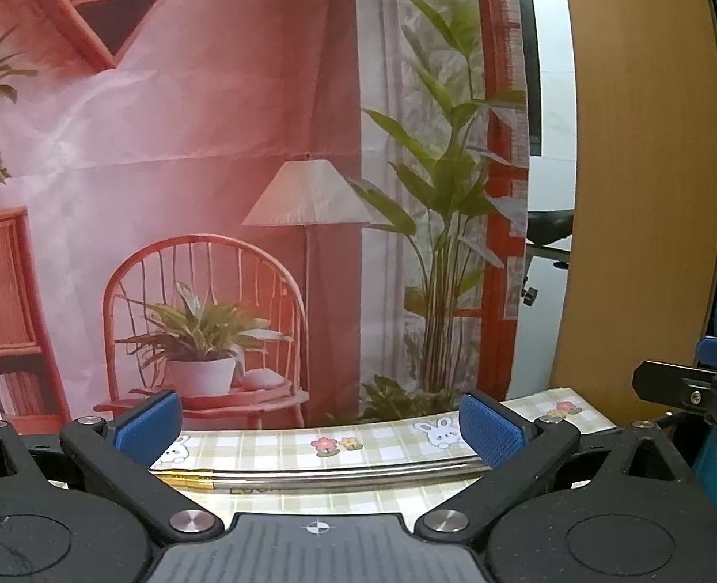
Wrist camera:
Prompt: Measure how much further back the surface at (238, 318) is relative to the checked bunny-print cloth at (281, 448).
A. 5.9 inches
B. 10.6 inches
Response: A. 5.9 inches

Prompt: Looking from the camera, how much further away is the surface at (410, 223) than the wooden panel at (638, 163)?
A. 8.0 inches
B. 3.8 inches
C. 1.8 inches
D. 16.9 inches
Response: A. 8.0 inches

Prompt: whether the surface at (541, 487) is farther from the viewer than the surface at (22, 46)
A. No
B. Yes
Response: A. No

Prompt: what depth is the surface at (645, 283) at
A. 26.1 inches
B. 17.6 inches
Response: A. 26.1 inches

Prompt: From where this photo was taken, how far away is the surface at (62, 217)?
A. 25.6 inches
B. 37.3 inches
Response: A. 25.6 inches

